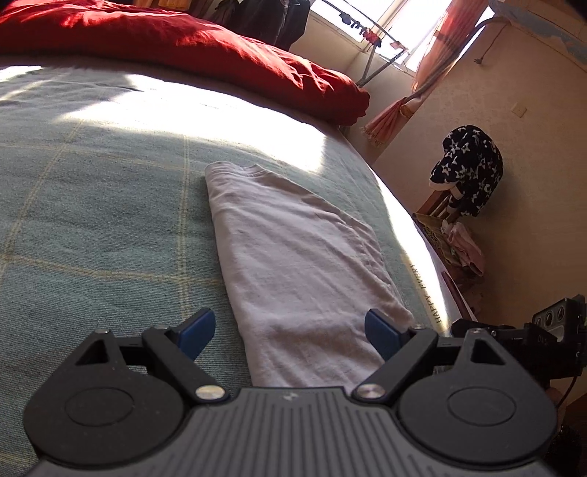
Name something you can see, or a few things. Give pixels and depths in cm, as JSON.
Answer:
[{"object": "shirt", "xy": [301, 264], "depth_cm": 27.1}, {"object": "chair", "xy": [434, 202], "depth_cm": 119.8}, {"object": "bed", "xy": [92, 206], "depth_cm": 20.2}, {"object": "red duvet", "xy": [191, 40], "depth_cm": 52.4}]

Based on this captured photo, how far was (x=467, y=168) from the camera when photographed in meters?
1.021

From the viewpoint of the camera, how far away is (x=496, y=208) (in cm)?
119.9

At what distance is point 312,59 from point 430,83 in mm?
1233

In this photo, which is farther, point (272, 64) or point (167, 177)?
point (272, 64)

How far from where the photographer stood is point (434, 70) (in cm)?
146.3

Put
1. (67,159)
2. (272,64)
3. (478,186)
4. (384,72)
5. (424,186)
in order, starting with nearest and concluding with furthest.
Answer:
(67,159), (272,64), (478,186), (424,186), (384,72)

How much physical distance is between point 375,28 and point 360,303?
9.352 ft

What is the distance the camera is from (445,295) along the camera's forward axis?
489 millimetres

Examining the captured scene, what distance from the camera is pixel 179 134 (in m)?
0.353

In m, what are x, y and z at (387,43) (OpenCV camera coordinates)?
(0.916, -1.921, 1.922)

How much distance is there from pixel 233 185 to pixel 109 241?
0.478ft

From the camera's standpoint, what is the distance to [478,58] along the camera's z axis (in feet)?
3.934

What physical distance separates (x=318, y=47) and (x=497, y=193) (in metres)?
2.085

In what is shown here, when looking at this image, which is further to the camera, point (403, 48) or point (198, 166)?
point (403, 48)

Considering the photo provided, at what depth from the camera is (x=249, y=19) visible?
1.150 m

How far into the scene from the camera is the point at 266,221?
0.284 metres

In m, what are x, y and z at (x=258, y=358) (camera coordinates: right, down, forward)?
(-0.023, 0.079, 0.183)
